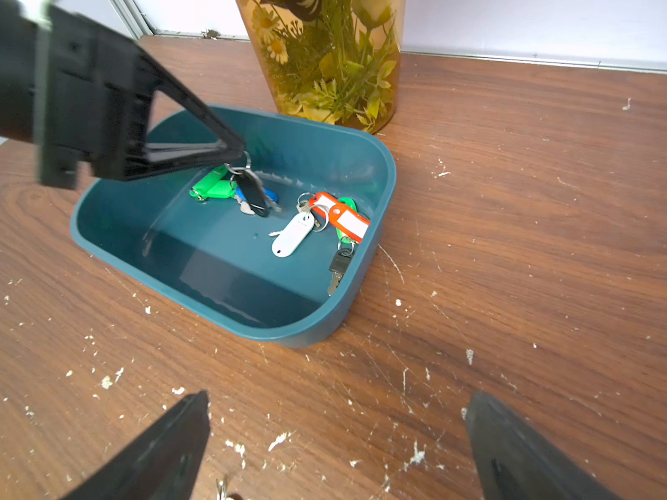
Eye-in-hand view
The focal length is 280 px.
What is the distance between the camera and the point at (x=105, y=421)?

roughly 8.1 inches

How much farther than the point at (x=178, y=474) is the point at (x=191, y=388) from the camera?

roughly 5.2 inches

I'd like the distance from the camera to the point at (x=404, y=403).

roughly 7.4 inches

Depth reading at the point at (x=176, y=222)?

roughly 11.7 inches

What distance is there between the point at (x=105, y=421) and the point at (x=514, y=119)?

roughly 18.1 inches

